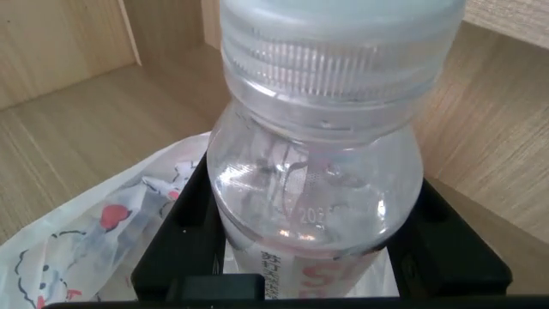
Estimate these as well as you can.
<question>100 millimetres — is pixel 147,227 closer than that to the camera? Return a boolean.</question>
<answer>False</answer>
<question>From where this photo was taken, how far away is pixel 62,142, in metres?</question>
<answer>Approximately 0.368 metres.</answer>
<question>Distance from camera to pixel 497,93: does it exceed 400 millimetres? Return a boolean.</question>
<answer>False</answer>
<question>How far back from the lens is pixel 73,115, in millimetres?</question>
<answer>It's roughly 402 millimetres from the lens.</answer>
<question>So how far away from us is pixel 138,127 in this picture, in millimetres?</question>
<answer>Roughly 390 millimetres.</answer>
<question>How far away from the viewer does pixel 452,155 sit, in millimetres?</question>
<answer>Roughly 329 millimetres.</answer>
